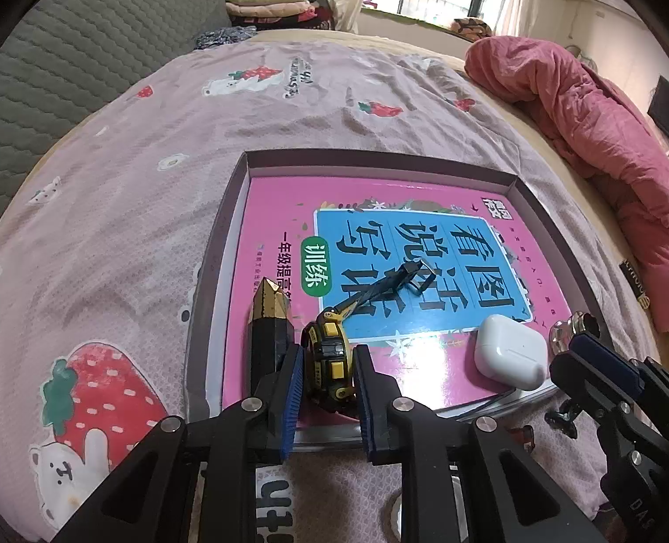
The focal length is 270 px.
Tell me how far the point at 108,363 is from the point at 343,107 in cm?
40.8

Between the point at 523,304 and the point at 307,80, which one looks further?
the point at 307,80

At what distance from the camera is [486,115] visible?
16.16 inches

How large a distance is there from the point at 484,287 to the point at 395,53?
91.1 cm

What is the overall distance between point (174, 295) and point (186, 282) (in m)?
0.013

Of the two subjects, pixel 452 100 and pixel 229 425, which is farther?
pixel 452 100

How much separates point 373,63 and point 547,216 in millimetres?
558

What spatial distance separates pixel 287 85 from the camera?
1.292ft

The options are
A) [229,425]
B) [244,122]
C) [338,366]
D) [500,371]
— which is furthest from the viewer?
[244,122]

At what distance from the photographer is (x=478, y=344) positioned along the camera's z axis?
0.148 meters

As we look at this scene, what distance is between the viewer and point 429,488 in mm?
45

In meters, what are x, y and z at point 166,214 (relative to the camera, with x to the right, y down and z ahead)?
(-0.145, -0.051, 0.199)

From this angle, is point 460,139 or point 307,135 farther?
point 460,139

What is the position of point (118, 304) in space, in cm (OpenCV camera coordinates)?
(-15.6, 2.2, 15.0)

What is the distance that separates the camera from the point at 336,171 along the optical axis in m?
0.246

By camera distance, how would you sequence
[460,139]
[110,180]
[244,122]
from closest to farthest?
[110,180] < [244,122] < [460,139]

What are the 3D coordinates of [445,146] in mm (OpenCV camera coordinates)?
(157, -179, 333)

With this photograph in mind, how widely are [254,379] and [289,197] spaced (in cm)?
15.7

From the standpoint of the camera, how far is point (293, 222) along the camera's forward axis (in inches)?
8.26

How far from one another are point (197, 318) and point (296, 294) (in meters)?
0.065

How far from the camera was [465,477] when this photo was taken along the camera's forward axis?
2.15 inches

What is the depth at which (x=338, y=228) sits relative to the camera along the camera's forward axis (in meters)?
0.210

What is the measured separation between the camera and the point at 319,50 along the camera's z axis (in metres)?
0.559
